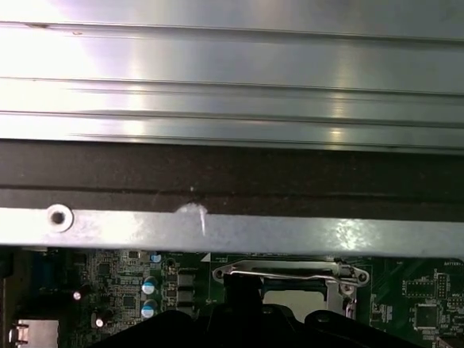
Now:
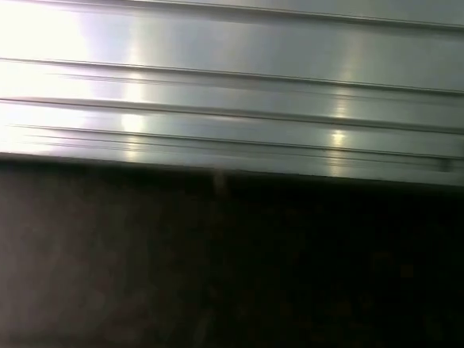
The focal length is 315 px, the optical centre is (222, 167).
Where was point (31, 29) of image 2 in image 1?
[124, 56]
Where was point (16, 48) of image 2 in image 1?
[111, 72]
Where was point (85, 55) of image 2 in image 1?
[170, 75]
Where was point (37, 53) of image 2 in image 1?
[129, 75]
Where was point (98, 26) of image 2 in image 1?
[180, 52]
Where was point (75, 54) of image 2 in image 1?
[162, 75]
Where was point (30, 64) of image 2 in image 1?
[124, 85]
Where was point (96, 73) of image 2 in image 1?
[179, 90]
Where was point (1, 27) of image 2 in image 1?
[100, 55]
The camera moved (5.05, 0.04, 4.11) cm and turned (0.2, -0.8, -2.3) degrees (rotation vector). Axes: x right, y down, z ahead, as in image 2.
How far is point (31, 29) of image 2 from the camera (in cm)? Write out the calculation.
Match in image 1: (124, 56)
Lens distortion: small
With the camera's turn undone = (124, 56) rotated by (-0.2, 0.8, 2.3) degrees = (133, 54)
Disparity in x = 133 - 31 = 102 px
Pixels from centre = 133 - 222 = -89 px
Depth = (focal length * move right - pixels from centre * move ahead) / disparity = (315 * 5.05 - (-89) * 4.11) / 102 = (1590.75 - (-365.79)) / 102 = 1956.54 / 102 = 19.2 cm
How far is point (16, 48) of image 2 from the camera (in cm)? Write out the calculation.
Match in image 1: (111, 72)
Lens distortion: small
With the camera's turn undone = (111, 72) rotated by (-0.2, 0.8, 2.3) degrees = (120, 69)
Disparity in x = 120 - 16 = 104 px
Pixels from centre = 120 - 222 = -102 px
Depth = (focal length * move right - pixels from centre * move ahead) / disparity = (315 * 5.05 - (-102) * 4.11) / 104 = (1590.75 - (-419.22)) / 104 = 2009.97 / 104 = 19.3 cm
